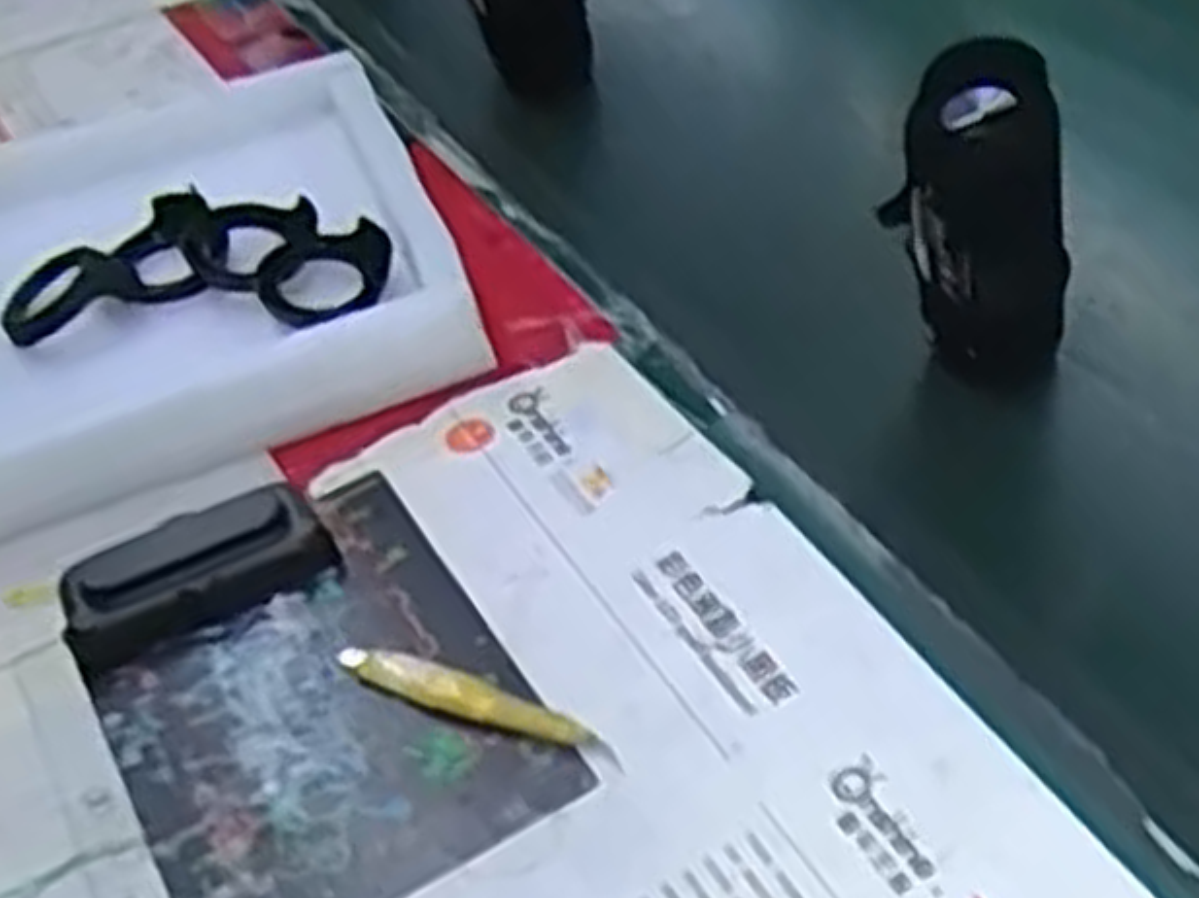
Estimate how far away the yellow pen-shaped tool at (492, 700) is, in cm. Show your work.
Opposite edges: (337, 654), (608, 745)
Actual span parallel to the image plane ≈ 11.1 cm
Apparent span = √((608 − 337)² + (745 − 654)²) = 286 px
Focal length ≈ 1530 px
Distance from the camera = focal length × actual span / apparent span = 1530 × 11.1 / 286 = 59.4 cm
